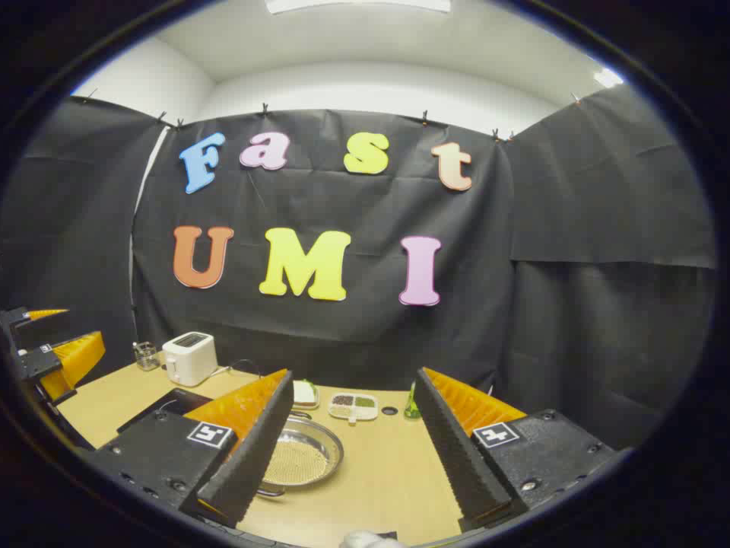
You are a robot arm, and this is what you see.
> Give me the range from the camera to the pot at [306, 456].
42.6 centimeters
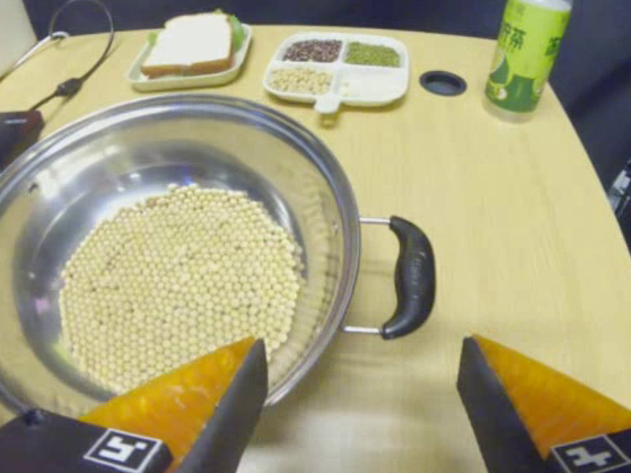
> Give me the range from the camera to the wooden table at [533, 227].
30.6 centimeters
